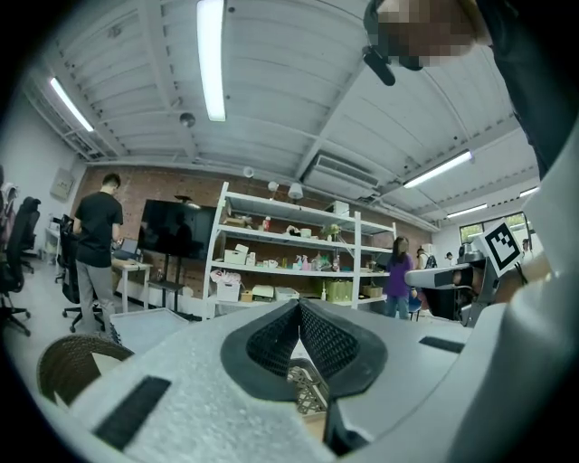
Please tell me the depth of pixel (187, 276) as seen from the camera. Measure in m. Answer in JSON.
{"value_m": 1.73}
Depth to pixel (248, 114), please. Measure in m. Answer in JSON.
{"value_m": 1.40}
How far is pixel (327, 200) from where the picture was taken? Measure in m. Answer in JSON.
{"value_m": 2.72}
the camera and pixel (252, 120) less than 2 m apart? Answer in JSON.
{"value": true}
